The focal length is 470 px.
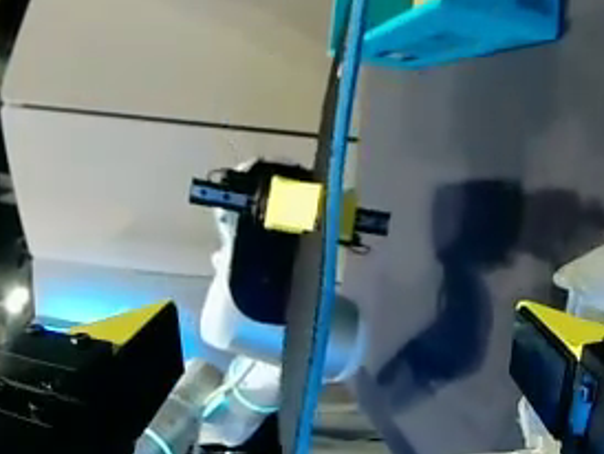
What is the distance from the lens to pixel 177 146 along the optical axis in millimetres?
1626

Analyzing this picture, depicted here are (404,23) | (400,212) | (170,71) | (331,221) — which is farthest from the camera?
(170,71)

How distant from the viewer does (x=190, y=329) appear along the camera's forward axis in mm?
2099

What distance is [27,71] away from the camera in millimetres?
1451

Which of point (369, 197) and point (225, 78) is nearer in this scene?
point (369, 197)

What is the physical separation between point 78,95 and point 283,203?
1558 mm

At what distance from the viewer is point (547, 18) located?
0.367 m

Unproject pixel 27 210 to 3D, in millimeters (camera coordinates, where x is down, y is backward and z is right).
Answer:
(-19, -1768, -1191)

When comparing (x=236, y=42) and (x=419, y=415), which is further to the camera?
(x=236, y=42)

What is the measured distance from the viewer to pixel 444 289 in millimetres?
605

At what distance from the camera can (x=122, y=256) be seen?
6.539 ft

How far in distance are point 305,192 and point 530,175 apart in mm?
313

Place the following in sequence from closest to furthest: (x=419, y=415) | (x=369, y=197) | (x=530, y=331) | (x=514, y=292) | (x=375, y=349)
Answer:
(x=530, y=331), (x=514, y=292), (x=419, y=415), (x=375, y=349), (x=369, y=197)

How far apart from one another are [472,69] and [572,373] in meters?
0.530

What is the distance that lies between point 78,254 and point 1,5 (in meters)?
4.269

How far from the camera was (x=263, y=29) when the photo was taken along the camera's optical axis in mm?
1682

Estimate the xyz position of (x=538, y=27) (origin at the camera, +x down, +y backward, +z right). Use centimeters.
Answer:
(-18.5, -37.1, 22.6)

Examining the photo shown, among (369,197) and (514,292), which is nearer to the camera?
(514,292)

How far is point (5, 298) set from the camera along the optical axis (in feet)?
16.787

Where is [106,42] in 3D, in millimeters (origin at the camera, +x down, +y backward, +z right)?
(-653, -1535, -750)

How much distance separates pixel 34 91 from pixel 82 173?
369mm

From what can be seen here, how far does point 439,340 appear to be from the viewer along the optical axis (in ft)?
2.002
